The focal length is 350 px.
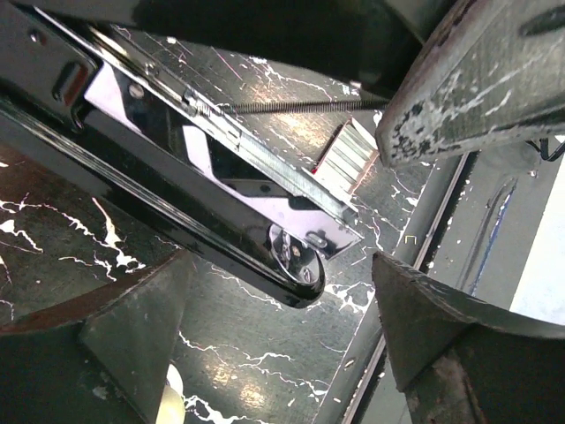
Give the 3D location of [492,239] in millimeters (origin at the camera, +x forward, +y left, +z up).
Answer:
(368, -225, -26)

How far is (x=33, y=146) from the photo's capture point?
0.280 feet

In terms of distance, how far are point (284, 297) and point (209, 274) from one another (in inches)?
5.67

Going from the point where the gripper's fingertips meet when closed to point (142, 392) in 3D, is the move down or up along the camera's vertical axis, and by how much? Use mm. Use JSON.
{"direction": "down", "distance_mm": 34}

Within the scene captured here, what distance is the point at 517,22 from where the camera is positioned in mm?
61

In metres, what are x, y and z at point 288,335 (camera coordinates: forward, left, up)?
(0.279, -0.004, -0.097)

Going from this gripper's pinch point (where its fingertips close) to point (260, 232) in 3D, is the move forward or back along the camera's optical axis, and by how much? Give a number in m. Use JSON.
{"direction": "back", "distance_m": 0.036}

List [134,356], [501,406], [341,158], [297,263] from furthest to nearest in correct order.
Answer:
[341,158] → [297,263] → [134,356] → [501,406]

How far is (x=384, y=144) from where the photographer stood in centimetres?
8.1

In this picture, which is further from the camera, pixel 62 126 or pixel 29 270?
pixel 29 270

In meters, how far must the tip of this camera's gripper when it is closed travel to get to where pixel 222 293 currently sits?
0.126

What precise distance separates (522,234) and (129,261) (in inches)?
15.92

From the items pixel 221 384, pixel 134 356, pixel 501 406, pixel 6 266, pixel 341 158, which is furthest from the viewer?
pixel 341 158

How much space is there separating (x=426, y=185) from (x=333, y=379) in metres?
0.204

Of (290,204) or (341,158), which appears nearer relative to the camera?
(290,204)

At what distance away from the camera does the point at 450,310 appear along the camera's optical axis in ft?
0.277

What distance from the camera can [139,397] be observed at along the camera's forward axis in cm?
10.1

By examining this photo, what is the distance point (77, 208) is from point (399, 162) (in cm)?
22.0

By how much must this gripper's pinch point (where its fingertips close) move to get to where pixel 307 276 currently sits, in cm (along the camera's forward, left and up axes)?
(-2.7, -1.0, -0.3)

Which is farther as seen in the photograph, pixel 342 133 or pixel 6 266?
pixel 342 133

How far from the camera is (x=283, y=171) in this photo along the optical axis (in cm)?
11.4

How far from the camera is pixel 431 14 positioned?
2.70 inches

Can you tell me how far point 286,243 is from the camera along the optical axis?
117 mm

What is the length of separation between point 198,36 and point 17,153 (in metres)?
0.209

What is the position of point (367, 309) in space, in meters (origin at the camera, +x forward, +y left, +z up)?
(0.314, -0.077, -0.086)

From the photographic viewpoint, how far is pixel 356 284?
0.305 m

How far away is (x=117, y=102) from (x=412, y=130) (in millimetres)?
71
